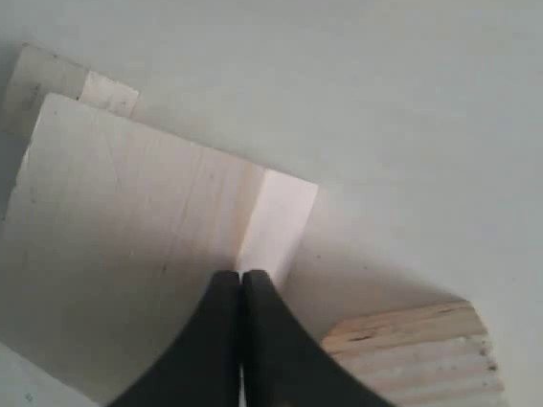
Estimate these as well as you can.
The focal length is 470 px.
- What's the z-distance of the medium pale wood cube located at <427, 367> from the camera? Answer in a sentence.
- The depth of the medium pale wood cube located at <427, 367> is 5 inches.
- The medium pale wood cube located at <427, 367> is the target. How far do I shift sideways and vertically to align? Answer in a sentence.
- Lining up the fingers on the medium pale wood cube located at <427, 367> means moving them 2 inches to the right and 1 inch down.
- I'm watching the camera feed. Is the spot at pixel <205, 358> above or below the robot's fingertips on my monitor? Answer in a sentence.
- In the picture, the spot at pixel <205, 358> is below the robot's fingertips.
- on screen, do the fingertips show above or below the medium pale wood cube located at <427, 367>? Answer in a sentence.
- In the camera image, the fingertips are above the medium pale wood cube located at <427, 367>.
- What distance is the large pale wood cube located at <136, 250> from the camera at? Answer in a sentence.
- Relative to the camera, the large pale wood cube located at <136, 250> sits at a depth of 5 inches.
